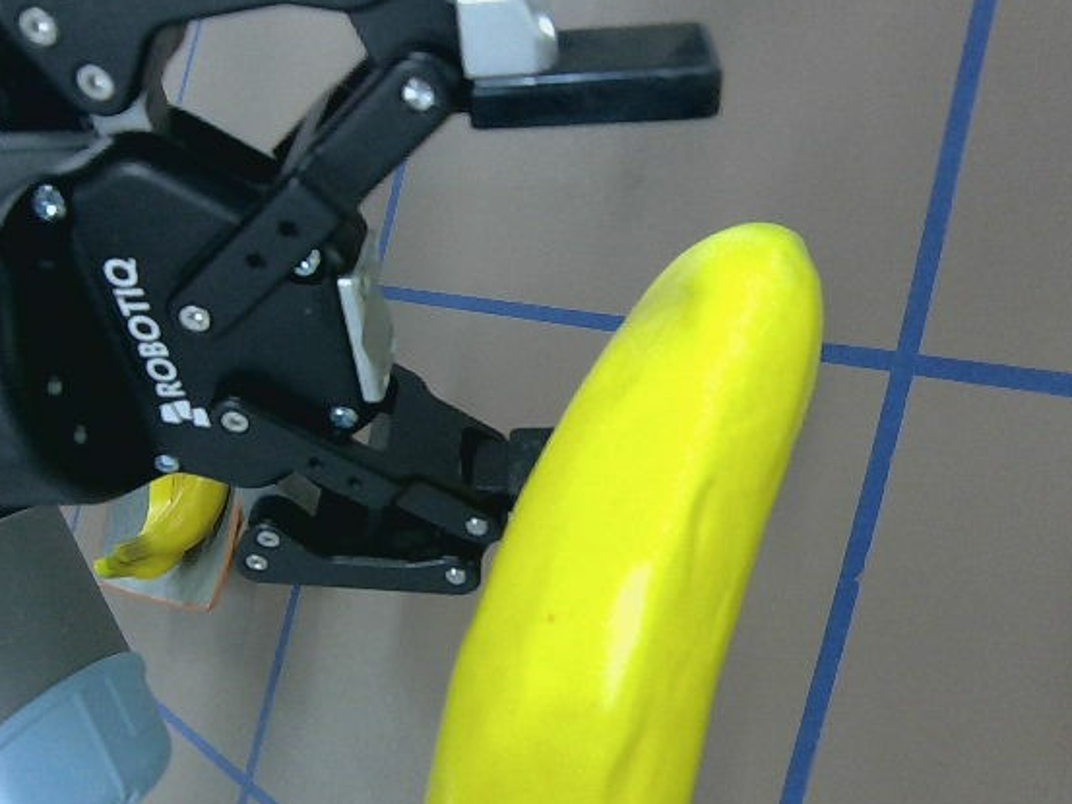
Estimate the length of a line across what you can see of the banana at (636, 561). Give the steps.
Actual size: about 3.6 cm
Opposite edges: (510, 526), (743, 592)
Apparent size = sqrt((743 - 510)^2 + (592 - 526)^2) = 242 px
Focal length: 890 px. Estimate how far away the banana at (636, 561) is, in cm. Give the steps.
Distance from the camera = focal length * actual size / apparent size = 890 * 3.6 / 242 = 13.2 cm
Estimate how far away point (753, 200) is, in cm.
48.9
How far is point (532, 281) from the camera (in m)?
0.589
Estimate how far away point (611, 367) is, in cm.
14.8
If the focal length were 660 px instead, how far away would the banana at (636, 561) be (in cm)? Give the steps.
Distance from the camera = focal length * actual size / apparent size = 660 * 3.6 / 242 = 9.8 cm
